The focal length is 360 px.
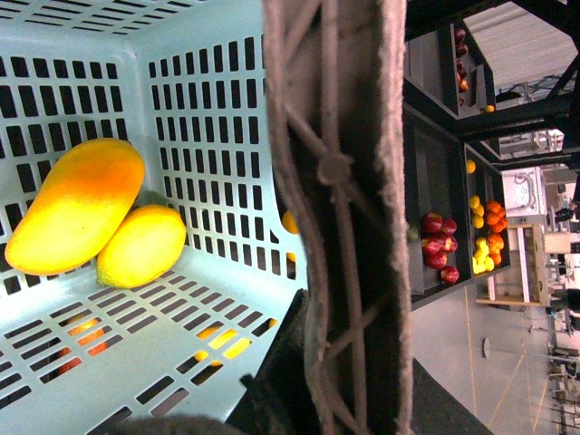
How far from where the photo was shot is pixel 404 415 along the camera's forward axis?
5.5cm

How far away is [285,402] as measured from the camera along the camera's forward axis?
0.191ft

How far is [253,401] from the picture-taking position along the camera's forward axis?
0.189 feet

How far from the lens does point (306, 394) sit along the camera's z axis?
0.199ft

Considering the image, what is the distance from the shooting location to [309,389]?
0.06 meters
